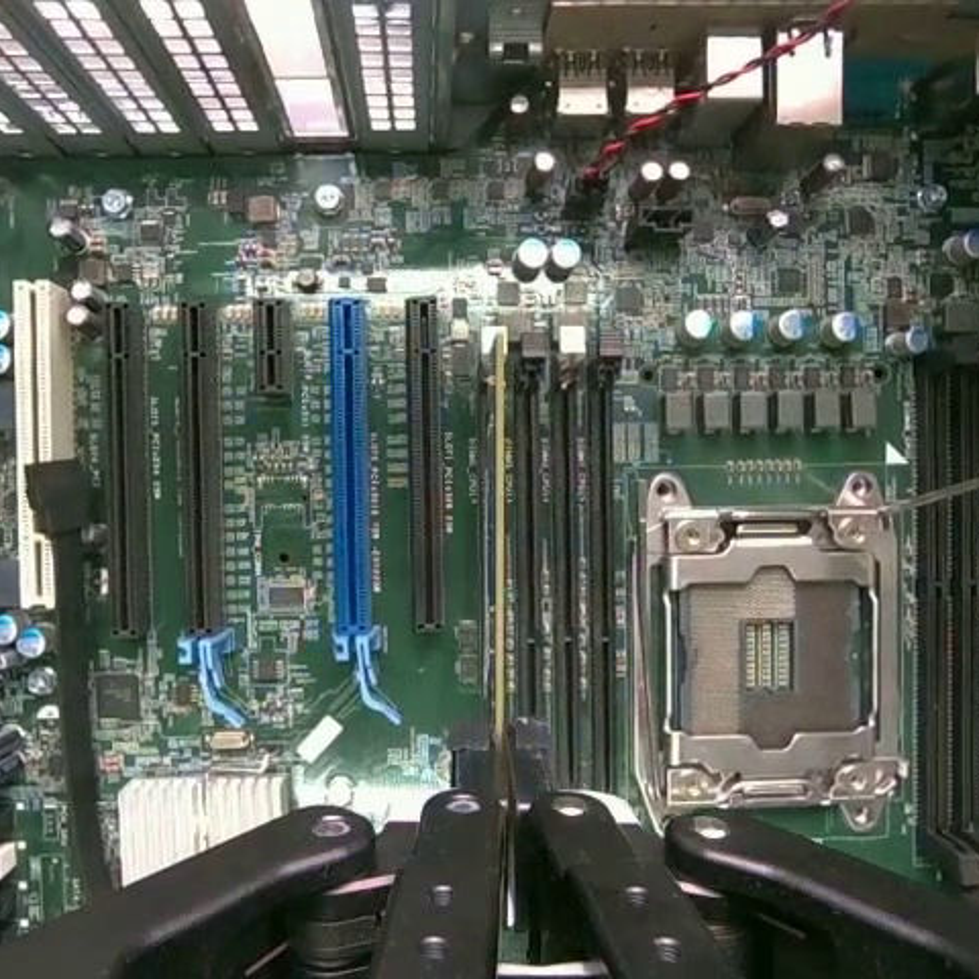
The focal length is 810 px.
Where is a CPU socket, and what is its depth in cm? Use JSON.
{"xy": [767, 647], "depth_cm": 22.4}
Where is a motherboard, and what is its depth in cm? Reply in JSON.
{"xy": [459, 439], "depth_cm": 22.4}
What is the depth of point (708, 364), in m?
0.225
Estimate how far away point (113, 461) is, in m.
0.212
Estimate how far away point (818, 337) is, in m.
0.226
